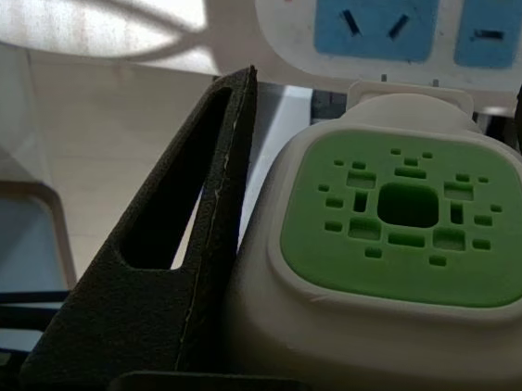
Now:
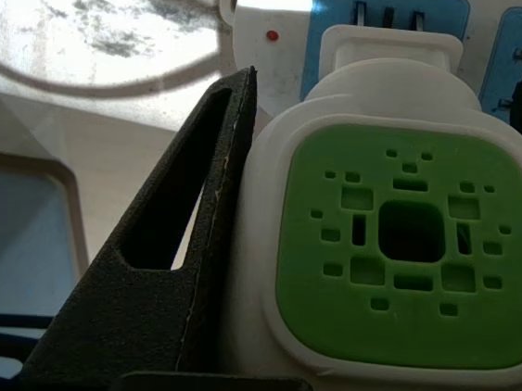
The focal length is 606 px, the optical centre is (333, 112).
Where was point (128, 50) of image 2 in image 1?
out of view
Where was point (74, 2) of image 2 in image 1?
out of view
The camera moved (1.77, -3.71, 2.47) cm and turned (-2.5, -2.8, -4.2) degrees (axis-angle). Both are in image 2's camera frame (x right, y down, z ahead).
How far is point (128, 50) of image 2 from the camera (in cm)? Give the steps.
Same point in image 1: out of view, so can't triangulate
Depth: about 18.8 cm
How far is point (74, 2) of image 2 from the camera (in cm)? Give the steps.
Same point in image 1: out of view, so can't triangulate
Depth: about 18.3 cm
